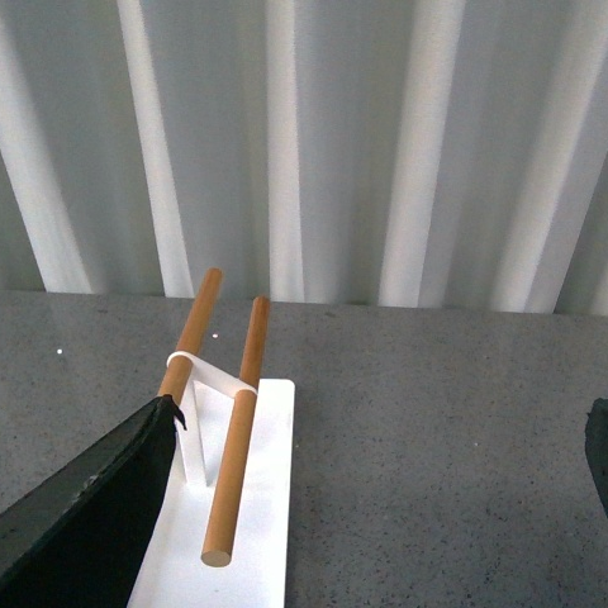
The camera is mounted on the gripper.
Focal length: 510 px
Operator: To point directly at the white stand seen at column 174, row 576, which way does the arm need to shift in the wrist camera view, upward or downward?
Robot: Down
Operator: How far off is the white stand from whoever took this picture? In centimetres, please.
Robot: Approximately 33.6cm
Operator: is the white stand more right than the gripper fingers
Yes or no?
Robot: No
